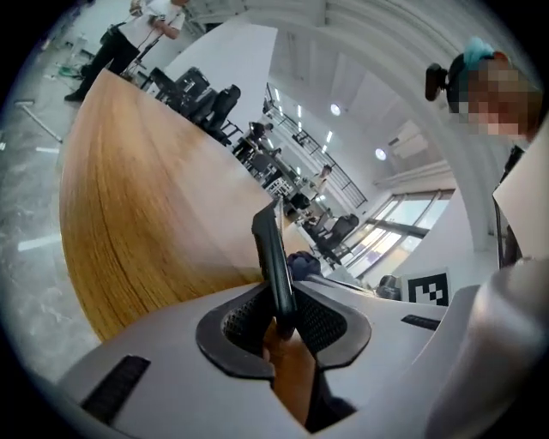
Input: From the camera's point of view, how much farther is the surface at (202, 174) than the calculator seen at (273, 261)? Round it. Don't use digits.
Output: six inches
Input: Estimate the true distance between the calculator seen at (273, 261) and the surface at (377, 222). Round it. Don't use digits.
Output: two hundred thirty inches
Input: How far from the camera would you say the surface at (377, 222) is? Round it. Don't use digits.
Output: one hundred seventy-three inches
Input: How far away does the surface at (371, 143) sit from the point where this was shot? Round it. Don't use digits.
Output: one hundred seventy-four inches
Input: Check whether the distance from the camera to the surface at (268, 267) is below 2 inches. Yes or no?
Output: no
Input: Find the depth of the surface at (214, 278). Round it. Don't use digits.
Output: five inches
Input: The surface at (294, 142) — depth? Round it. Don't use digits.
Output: two hundred twenty-eight inches
